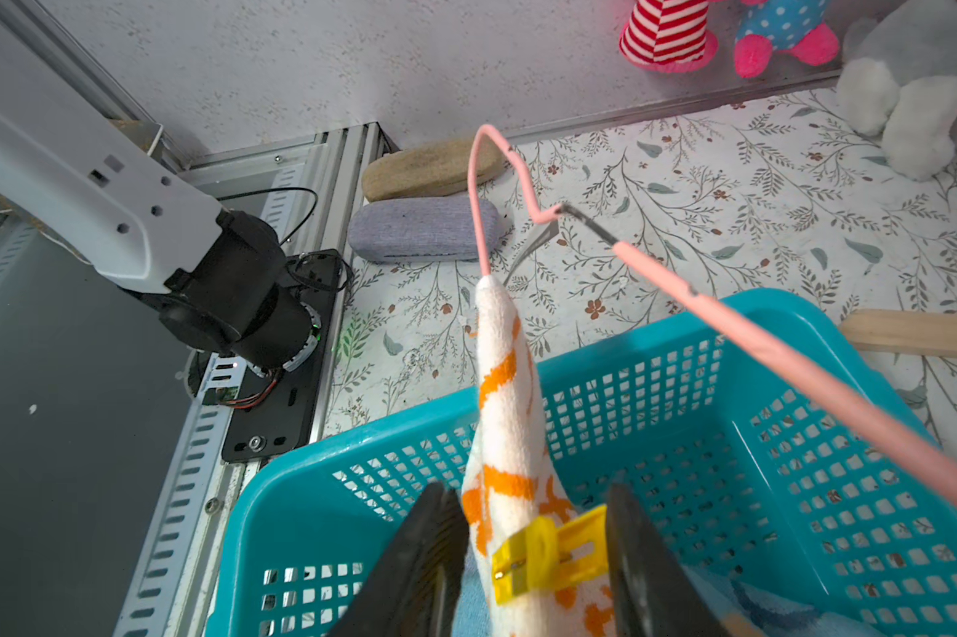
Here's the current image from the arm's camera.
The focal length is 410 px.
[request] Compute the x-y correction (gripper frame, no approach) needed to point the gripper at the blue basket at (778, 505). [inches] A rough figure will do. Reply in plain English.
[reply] The sideways and vertical offset from the gripper's axis to the blue basket at (778, 505) is 7 inches to the right and 7 inches down.
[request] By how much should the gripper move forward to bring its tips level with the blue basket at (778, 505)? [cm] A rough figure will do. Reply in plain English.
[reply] The axial distance from the jaws to the blue basket at (778, 505) is 12 centimeters.
